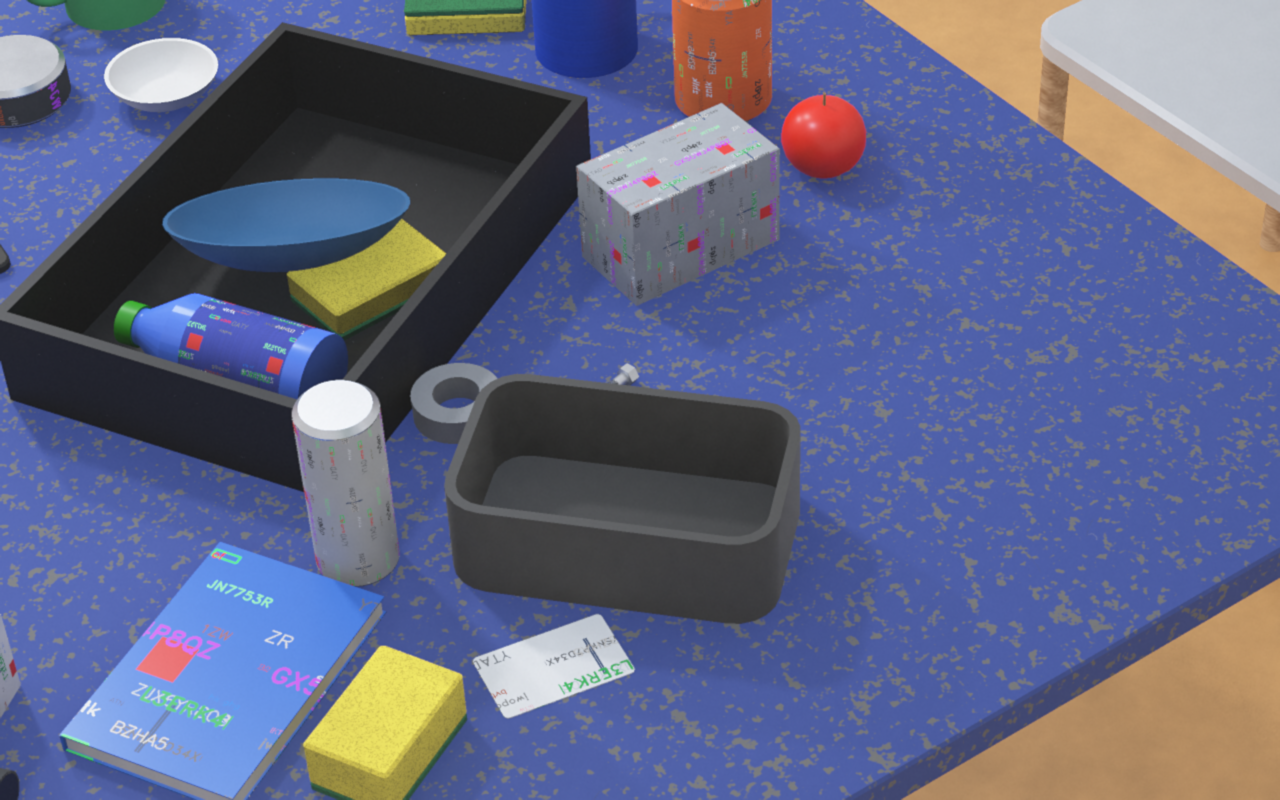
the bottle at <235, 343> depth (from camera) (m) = 1.73
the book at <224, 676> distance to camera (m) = 1.58
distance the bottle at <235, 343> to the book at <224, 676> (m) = 0.26
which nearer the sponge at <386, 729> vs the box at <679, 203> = sponge
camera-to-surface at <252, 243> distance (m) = 1.87
